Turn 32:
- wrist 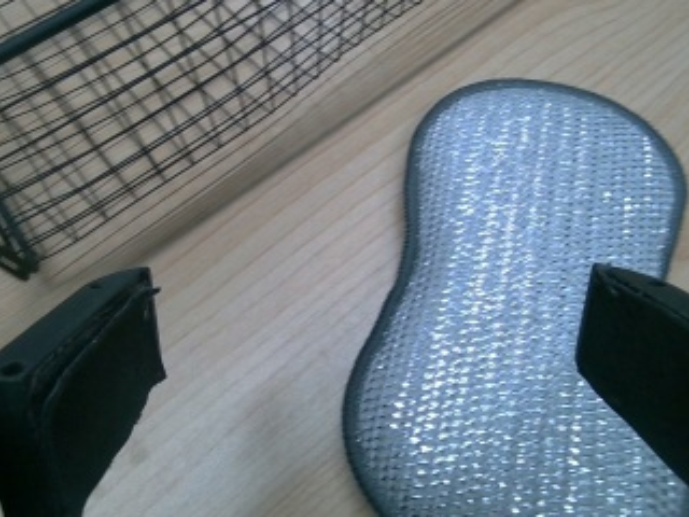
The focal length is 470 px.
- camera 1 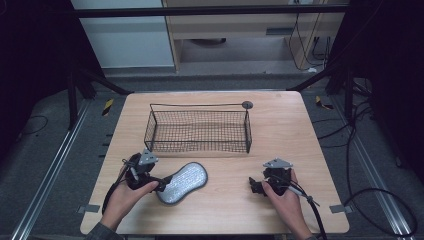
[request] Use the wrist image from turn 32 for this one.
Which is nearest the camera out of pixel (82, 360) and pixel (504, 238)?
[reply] Going with pixel (82, 360).
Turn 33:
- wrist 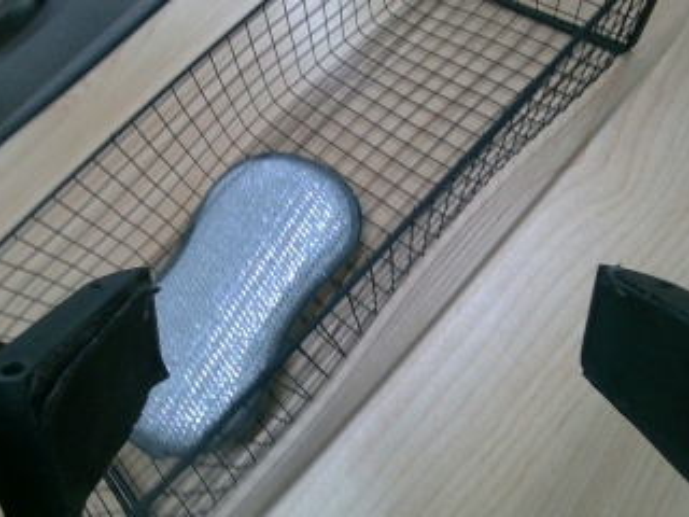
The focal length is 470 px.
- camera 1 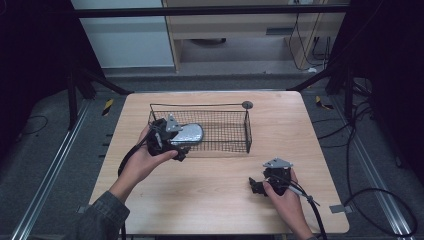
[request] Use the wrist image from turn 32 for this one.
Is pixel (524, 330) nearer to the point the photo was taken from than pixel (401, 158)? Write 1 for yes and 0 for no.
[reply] 1
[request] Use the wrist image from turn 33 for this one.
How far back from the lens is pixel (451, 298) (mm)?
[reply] Estimated at 237 millimeters.
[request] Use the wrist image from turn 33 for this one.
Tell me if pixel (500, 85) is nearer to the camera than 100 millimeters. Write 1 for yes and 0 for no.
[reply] 0
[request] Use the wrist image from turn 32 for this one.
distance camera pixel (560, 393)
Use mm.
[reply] 139 millimeters from the camera.
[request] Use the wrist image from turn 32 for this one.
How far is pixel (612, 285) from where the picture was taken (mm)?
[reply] About 83 millimeters.
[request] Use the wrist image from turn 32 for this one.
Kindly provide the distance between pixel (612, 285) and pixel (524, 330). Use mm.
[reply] Looks like 67 millimeters.
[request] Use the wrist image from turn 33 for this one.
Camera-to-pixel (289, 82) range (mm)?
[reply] 316 millimeters or so.
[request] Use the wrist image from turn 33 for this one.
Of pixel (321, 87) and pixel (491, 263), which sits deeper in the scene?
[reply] Pixel (321, 87) is the more distant one.
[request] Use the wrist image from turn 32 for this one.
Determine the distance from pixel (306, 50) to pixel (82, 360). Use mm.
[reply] approx 188 millimeters
